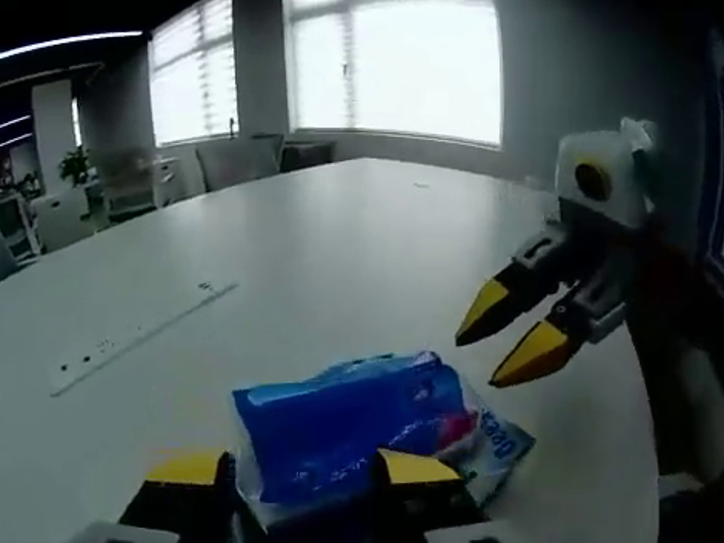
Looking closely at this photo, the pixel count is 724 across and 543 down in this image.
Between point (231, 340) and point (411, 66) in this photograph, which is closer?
point (231, 340)

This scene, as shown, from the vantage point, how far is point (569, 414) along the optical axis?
0.815 ft

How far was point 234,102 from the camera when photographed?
2.772 m

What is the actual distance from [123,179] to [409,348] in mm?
2674

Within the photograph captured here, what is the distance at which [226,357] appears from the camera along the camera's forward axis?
11.91 inches

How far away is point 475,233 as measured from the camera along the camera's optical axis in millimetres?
695

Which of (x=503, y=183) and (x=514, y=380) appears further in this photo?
(x=503, y=183)

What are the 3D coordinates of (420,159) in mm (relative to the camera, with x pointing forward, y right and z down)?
(2279, 445, -823)

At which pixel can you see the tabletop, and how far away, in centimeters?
(331, 259), 52.8 centimeters

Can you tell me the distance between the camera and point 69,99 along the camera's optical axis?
3083mm

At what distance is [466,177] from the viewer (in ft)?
4.735

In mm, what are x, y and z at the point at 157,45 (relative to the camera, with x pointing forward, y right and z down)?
(2836, -2430, -3051)

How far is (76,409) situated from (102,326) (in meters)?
0.153

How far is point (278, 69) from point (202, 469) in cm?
301.0

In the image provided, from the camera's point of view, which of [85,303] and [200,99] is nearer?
[85,303]

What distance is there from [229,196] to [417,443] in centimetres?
98.4

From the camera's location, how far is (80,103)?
3701 mm

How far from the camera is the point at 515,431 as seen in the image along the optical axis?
0.677ft
